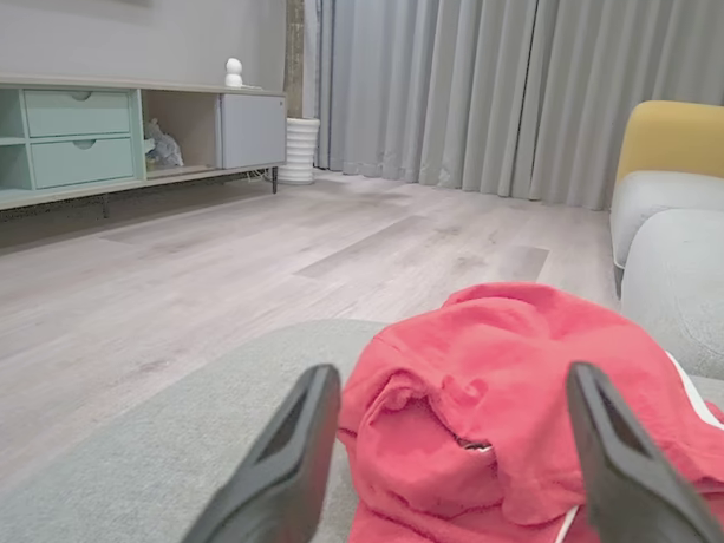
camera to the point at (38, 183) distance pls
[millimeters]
approximately 1898 millimeters
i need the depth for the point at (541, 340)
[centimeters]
approximately 30.3 centimeters
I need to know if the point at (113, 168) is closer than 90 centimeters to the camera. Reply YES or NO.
NO
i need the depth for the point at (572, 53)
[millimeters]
approximately 3360 millimeters
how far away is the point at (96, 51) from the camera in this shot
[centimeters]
approximately 243.4 centimeters
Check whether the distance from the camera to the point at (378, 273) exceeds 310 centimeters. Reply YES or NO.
NO
